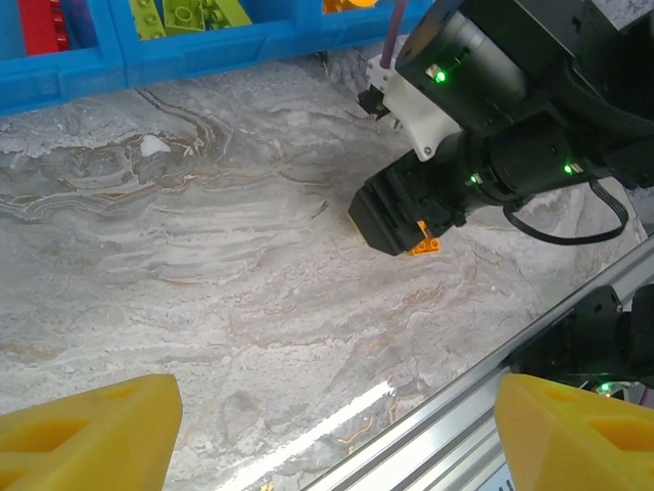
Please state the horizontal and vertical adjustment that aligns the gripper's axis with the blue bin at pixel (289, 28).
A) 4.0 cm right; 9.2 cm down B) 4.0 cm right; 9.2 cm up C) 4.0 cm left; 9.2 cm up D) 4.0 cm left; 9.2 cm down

C) 4.0 cm left; 9.2 cm up

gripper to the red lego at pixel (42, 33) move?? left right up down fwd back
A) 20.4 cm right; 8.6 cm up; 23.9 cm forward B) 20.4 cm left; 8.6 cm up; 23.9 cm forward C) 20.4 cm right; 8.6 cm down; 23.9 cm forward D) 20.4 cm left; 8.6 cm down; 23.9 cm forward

B) 20.4 cm left; 8.6 cm up; 23.9 cm forward

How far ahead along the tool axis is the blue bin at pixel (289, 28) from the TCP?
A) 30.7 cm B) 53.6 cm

A) 30.7 cm

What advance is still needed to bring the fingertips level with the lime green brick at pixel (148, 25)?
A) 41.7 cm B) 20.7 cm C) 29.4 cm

C) 29.4 cm

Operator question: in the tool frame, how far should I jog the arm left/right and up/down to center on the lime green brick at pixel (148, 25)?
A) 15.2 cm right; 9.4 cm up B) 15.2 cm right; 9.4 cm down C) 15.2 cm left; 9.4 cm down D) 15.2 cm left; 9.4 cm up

D) 15.2 cm left; 9.4 cm up

